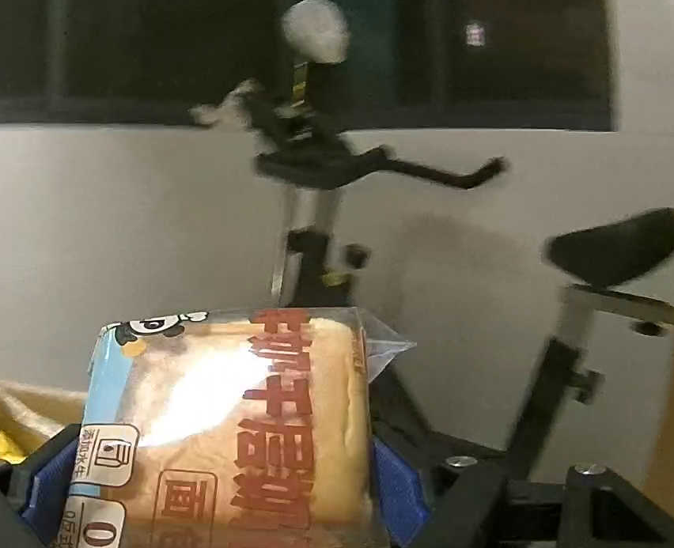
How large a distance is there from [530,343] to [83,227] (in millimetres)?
1003

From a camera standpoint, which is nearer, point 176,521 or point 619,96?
point 176,521

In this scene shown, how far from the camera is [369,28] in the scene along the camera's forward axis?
164.6 centimetres

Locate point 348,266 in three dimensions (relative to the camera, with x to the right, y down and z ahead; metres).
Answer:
(0.023, -0.014, 1.180)

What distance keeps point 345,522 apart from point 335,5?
1863mm

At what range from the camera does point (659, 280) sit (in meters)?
0.873

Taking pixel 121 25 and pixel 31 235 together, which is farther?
pixel 121 25

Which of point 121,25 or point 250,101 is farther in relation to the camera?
point 121,25

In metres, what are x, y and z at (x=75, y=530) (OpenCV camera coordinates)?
(-0.047, 0.049, 0.095)

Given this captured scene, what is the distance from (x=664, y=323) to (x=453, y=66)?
884 millimetres

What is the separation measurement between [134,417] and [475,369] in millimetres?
1253

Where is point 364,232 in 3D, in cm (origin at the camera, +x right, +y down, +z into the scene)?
(7.1, -10.7, 151.9)

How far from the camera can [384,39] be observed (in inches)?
63.63

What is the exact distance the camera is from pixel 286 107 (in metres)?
1.278

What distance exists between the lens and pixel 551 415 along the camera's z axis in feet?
2.938

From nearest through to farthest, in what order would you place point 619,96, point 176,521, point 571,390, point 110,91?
point 176,521 → point 571,390 → point 619,96 → point 110,91

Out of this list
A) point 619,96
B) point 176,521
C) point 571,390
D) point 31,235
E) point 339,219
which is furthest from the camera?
point 339,219

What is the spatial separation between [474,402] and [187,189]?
0.855m

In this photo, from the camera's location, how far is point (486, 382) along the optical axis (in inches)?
50.59

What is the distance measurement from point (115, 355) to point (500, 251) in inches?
46.30

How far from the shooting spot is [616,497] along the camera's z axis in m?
0.080

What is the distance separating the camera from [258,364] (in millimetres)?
130

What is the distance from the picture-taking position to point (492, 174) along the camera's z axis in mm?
1157
